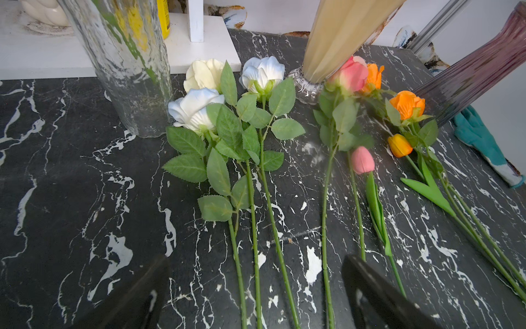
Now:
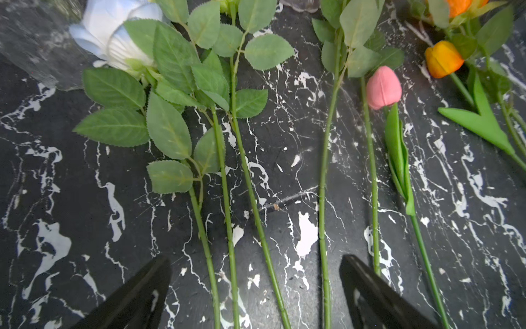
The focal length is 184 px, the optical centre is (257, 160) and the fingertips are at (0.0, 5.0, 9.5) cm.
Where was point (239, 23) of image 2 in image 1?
[268, 108]
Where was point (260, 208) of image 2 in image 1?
[279, 239]
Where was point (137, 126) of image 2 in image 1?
[200, 169]
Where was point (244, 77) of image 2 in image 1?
[268, 142]
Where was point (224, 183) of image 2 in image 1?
[253, 217]
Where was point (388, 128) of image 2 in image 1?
[368, 188]
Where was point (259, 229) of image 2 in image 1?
[280, 256]
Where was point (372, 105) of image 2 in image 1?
[356, 171]
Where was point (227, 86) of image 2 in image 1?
[259, 148]
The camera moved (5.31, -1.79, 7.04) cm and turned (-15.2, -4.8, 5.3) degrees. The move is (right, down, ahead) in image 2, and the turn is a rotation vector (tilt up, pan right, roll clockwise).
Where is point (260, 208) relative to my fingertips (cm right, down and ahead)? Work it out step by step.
Same point in image 1: (279, 239)
Lens distortion: small
With the camera's turn undone = (279, 239) rotated by (15.2, 4.8, -5.3) degrees = (297, 184)
Parallax in x = 297 - 260 = 37 px
Pixels from centre = 297 - 257 = 40 px
Depth = (focal length · move right - pixels from centre · move ahead) / parallax = (184 · 5.31 - 40 · 7.04) / 37 = (977.04 - 281.6) / 37 = 695.44 / 37 = 18.8 cm
Right of the camera ≈ 0.3 cm
Down from the camera ≈ 4.5 cm
Offset = (right, down, depth) - fingertips = (0.3, 4.5, 18.8) - (0.0, 5.0, 9.5) = (0.3, -0.5, 9.3) cm
Would the fingertips close on that exact spot? no
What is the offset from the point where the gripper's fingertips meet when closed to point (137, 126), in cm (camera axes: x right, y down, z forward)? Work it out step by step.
Same point in image 1: (200, 169)
Lens distortion: small
With the camera's turn undone = (200, 169) rotated by (15.2, 4.8, -5.3) degrees = (214, 125)
Parallax in x = 214 - 137 = 77 px
Pixels from centre = 214 - 257 = -43 px
Depth = (focal length · move right - pixels from centre · move ahead) / parallax = (184 · 5.31 - (-43) · 7.04) / 77 = (977.04 - (-302.72)) / 77 = 1279.76 / 77 = 16.6 cm
Right of the camera ≈ -10.8 cm
Down from the camera ≈ -2.9 cm
Offset = (right, down, depth) - fingertips = (-10.8, -2.9, 16.6) - (0.0, 5.0, 9.5) = (-10.8, -7.9, 7.1) cm
Would the fingertips close on that exact spot? no
